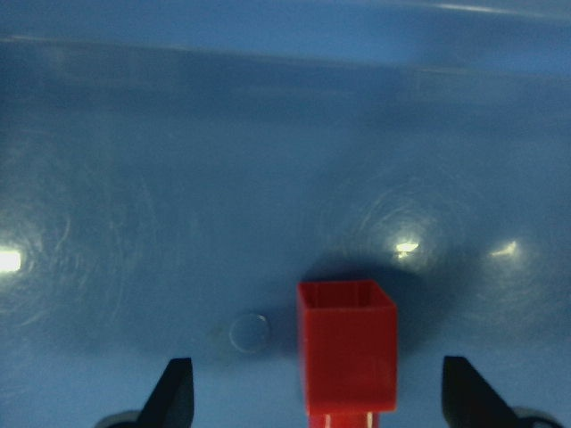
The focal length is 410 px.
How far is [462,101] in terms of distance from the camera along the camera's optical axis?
0.163 metres

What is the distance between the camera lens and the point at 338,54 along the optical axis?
15.4 centimetres

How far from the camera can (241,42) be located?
14.9 cm

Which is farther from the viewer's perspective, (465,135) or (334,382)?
(465,135)

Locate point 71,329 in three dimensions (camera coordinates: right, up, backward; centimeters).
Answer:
(-8.8, -4.7, -16.6)

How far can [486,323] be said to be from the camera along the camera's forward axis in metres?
0.176

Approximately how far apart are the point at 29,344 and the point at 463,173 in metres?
0.188

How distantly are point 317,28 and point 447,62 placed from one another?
0.054 meters

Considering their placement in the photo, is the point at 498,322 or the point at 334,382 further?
the point at 498,322

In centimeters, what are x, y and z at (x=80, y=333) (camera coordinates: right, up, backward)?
(-8.4, -4.9, -16.7)

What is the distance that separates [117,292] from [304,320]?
7.9 centimetres

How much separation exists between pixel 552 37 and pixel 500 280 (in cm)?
9.5

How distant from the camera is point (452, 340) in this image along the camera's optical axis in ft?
0.576

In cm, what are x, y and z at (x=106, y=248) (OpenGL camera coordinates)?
(-7.2, -1.4, -16.3)

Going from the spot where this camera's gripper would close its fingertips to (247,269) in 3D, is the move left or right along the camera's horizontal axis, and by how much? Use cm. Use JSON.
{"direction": "left", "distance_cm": 2.9}

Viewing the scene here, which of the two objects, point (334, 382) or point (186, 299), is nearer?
point (334, 382)

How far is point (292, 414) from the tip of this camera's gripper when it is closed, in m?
0.033

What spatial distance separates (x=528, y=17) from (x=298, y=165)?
0.090m

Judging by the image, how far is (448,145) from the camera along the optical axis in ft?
0.540

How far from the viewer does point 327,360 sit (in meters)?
0.137

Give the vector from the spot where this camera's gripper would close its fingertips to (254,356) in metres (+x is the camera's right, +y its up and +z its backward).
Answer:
(-0.026, -0.001, -0.012)

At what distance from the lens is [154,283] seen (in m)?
0.166

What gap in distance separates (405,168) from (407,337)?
7.1 centimetres

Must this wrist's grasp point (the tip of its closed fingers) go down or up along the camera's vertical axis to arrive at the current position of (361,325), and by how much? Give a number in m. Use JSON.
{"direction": "up", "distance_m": 0.021}

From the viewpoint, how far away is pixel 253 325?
0.559 ft
